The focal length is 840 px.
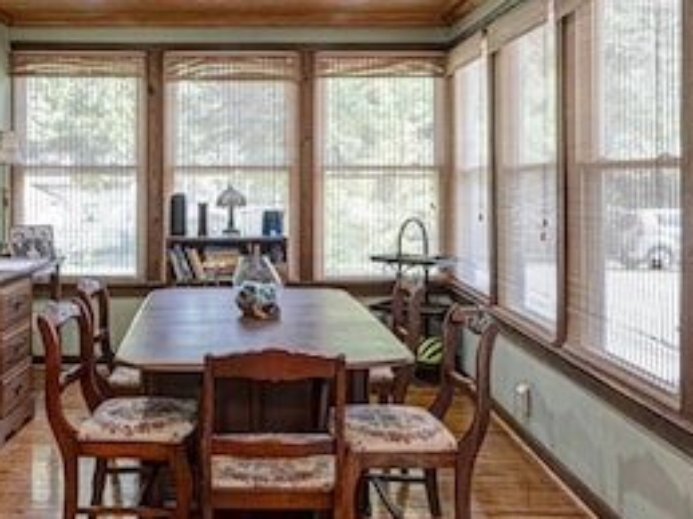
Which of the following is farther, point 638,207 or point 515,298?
point 515,298

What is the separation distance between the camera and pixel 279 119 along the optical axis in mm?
5716

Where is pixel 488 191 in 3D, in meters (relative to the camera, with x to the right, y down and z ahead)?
(0.81, -0.41, 4.90)

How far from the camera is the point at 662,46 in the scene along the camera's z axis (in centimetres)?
281

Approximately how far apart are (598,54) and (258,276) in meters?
1.63

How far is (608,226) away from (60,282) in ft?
11.7

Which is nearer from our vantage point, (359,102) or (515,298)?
(515,298)

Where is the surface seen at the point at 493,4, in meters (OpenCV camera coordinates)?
(0.83, -1.46, 4.70)

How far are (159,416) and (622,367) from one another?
1666 mm

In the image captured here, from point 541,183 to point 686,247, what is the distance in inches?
55.8

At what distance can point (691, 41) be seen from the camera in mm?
2594

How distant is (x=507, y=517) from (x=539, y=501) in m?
0.23

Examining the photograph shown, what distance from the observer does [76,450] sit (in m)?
2.75

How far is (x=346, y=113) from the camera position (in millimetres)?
5763

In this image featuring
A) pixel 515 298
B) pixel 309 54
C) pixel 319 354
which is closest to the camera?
pixel 319 354

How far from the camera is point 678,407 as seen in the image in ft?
8.99

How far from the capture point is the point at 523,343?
4.25 metres

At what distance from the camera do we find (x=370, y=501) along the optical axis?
11.2 ft

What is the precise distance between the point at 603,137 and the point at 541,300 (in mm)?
1023

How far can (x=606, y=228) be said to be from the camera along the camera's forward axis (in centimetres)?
332

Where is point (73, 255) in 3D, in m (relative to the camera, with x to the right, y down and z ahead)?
(-1.86, -0.04, 5.61)

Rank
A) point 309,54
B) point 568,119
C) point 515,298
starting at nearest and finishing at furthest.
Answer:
point 568,119
point 515,298
point 309,54

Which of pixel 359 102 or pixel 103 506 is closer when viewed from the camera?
pixel 103 506
